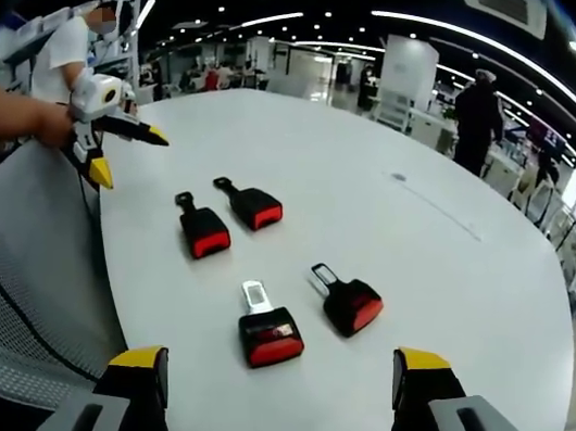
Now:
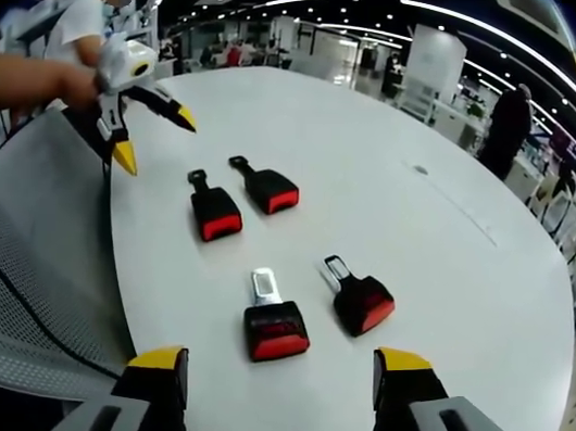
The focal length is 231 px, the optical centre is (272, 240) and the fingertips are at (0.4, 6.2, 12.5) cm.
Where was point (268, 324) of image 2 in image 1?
[262, 330]
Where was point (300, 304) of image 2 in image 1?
[291, 309]
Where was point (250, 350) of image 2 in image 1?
[247, 356]
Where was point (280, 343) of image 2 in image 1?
[276, 348]
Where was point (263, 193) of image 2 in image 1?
[248, 211]
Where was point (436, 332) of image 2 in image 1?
[427, 326]
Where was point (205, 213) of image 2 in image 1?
[195, 232]
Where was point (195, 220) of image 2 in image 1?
[185, 240]
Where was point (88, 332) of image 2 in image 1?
[88, 348]
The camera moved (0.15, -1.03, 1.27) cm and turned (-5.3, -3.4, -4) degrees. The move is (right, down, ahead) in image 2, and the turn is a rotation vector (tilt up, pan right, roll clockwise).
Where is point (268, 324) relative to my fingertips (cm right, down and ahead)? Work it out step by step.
In image 1: (262, 330)
Lens distortion: too large to triangulate
Depth by eye ≈ 18.3 cm
Right of the camera ≈ -0.3 cm
Down from the camera ≈ 7.0 cm
From the fingertips = (right, down, depth) − fingertips = (-0.3, 7.0, 18.3) − (0.4, 6.2, 12.5) = (-0.7, 0.8, 5.8) cm
Between the fingers? no
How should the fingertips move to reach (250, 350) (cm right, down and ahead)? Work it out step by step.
In image 1: (247, 356)
Lens distortion: too large to triangulate
Depth by eye ≈ 17.9 cm
Right of the camera ≈ -1.8 cm
Down from the camera ≈ 9.3 cm
From the fingertips = (right, down, depth) − fingertips = (-1.8, 9.3, 17.9) − (0.4, 6.2, 12.5) = (-2.2, 3.1, 5.4) cm
Between the fingers? no
